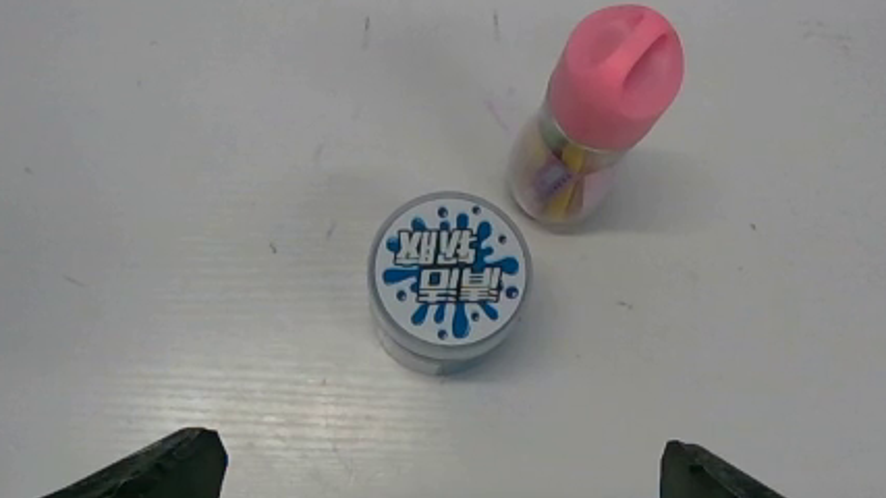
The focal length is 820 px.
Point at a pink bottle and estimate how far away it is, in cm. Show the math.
Position in the image: (619, 73)
Edge pixels: (549, 91), (641, 138)
Span in the image = sqrt((641 - 549)**2 + (138 - 91)**2) = 103 px
Actual span ~ 3.6 cm
Distance = focal length * actual span / span in the image = 820 * 3.6 / 103 = 28.7 cm
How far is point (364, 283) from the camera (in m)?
0.377
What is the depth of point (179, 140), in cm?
37.9
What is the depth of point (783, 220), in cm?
40.2
